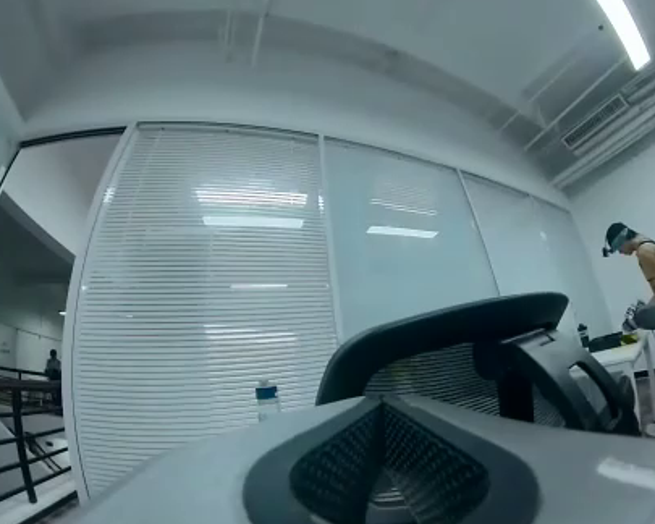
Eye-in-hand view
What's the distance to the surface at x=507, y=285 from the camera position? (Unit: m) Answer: 1.320 m.
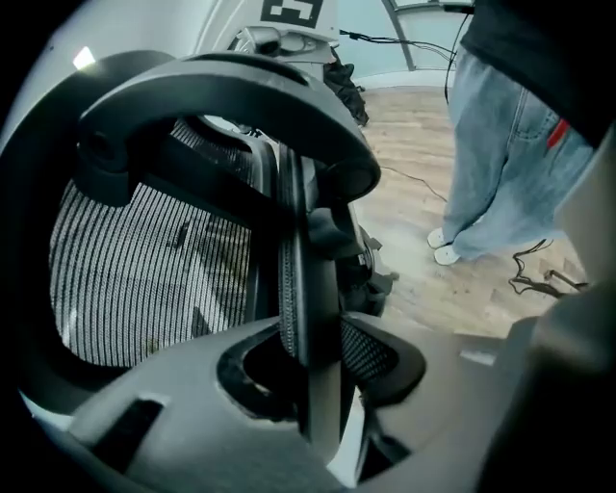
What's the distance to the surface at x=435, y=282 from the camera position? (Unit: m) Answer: 0.718 m.
